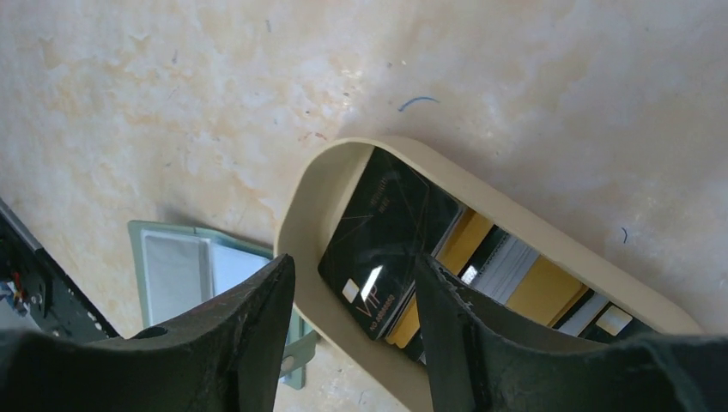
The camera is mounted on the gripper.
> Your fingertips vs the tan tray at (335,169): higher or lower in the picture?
lower
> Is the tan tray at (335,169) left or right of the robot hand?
left
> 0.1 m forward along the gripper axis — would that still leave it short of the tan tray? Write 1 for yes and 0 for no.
0
